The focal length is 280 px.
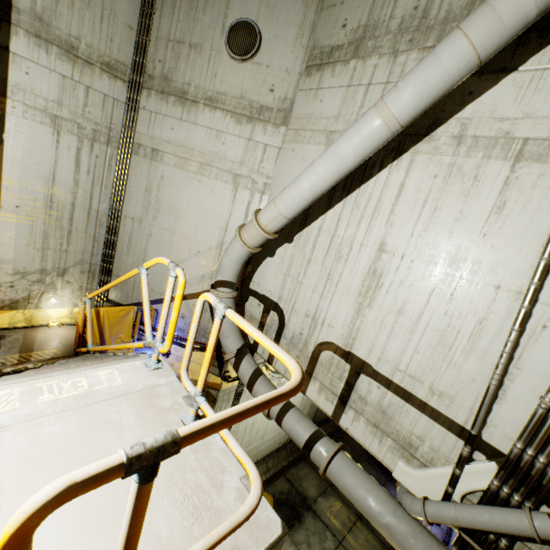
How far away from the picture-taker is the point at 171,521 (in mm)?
1958

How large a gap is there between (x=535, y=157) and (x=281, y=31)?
5.51 metres

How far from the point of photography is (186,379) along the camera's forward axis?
2.90 metres

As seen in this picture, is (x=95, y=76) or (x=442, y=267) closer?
(x=442, y=267)

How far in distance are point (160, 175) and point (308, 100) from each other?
399 centimetres

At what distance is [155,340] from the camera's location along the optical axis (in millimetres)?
3365

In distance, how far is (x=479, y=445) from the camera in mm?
3730

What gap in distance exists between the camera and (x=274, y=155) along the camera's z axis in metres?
6.43

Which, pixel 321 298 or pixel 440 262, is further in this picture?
pixel 321 298

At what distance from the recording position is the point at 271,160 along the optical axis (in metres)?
6.47

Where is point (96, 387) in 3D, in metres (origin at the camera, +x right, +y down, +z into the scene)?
(-1.87, 1.17, 2.88)

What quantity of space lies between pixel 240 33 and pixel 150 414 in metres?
7.46

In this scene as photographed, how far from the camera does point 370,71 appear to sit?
496 cm

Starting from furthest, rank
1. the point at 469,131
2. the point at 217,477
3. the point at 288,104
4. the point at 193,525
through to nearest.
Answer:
the point at 288,104 > the point at 469,131 > the point at 217,477 > the point at 193,525

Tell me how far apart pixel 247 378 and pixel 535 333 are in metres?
4.85

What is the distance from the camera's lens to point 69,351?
6.65 meters

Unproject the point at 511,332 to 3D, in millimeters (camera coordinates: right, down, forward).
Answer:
(2958, 714, 3436)

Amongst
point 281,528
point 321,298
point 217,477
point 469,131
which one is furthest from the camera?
point 321,298

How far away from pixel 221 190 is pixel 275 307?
3171 mm

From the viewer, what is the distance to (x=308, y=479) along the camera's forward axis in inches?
477

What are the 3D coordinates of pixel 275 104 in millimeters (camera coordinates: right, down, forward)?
(10, -3865, 6230)

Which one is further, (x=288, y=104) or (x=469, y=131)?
(x=288, y=104)

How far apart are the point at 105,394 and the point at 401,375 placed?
413 cm
